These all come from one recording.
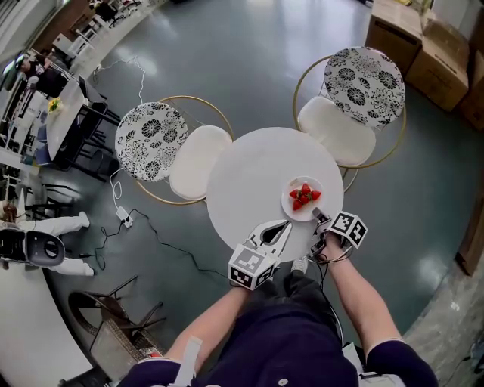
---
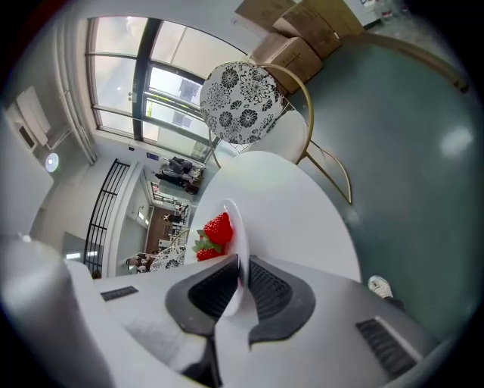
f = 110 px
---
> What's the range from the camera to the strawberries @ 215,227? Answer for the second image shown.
about 14.0 cm
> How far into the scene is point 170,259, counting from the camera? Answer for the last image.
about 64.2 cm
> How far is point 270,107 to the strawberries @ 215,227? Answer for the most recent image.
about 53.2 cm
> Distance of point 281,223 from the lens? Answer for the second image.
about 9.7 cm
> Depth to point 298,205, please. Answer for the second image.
about 8.7 cm
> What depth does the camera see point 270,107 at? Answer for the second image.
about 41.3 cm
